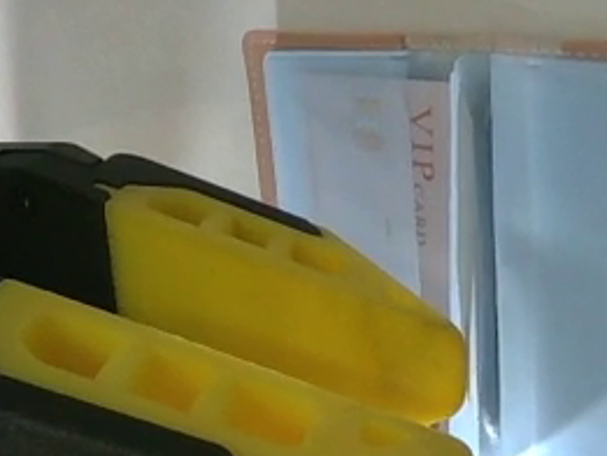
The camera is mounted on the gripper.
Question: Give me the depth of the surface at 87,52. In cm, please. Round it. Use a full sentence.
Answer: In camera coordinates, the surface at 87,52 has a depth of 33 centimetres.

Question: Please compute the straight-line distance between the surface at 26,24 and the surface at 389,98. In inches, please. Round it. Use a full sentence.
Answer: The segment joining the surface at 26,24 and the surface at 389,98 has a length of 9 inches.

